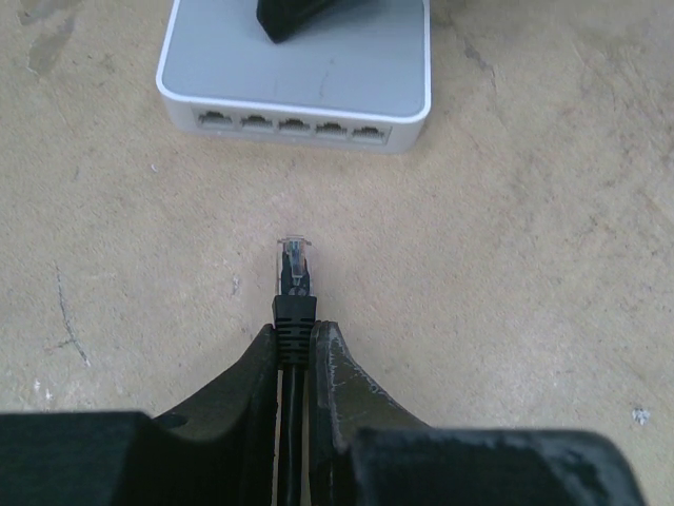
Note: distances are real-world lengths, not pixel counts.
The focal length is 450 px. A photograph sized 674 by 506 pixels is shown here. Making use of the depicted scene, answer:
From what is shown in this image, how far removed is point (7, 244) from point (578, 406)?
21.4 centimetres

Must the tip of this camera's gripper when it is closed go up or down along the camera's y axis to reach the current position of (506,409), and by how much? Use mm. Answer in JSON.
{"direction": "down", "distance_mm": 29}

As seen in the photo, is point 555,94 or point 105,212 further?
point 555,94

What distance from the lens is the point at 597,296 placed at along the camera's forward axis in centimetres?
17.6

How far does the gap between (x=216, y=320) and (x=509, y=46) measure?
0.182 meters

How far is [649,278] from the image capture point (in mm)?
181

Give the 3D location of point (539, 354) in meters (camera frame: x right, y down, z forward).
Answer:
(0.074, 0.037, 0.166)

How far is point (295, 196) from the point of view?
7.00 inches

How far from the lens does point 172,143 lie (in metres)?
0.181

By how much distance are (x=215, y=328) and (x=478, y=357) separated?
0.310ft

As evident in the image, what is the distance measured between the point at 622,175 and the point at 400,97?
10.5 cm

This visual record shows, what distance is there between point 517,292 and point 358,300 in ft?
0.201

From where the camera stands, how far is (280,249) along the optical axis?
170 mm

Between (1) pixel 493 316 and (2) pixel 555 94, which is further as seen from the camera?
(2) pixel 555 94

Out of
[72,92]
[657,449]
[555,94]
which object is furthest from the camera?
[555,94]

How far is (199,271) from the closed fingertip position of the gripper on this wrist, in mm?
46

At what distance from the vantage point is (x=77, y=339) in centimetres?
15.2

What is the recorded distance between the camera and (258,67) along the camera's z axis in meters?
0.170

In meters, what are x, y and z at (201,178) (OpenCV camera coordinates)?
(-0.053, -0.029, 0.177)

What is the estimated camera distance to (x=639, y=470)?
6.13 inches

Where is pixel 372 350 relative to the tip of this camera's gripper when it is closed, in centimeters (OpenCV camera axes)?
(2.4, 0.9, 1.3)

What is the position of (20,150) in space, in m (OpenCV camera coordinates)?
(-0.124, -0.040, 0.173)

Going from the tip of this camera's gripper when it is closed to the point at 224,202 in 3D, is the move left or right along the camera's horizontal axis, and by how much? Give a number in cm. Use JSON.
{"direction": "left", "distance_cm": 3.2}

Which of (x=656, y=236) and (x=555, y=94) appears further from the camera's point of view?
(x=555, y=94)

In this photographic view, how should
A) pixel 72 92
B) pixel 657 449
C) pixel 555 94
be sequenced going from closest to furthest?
pixel 657 449 < pixel 72 92 < pixel 555 94

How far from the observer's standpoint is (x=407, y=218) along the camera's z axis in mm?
179

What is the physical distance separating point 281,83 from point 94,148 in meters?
0.079
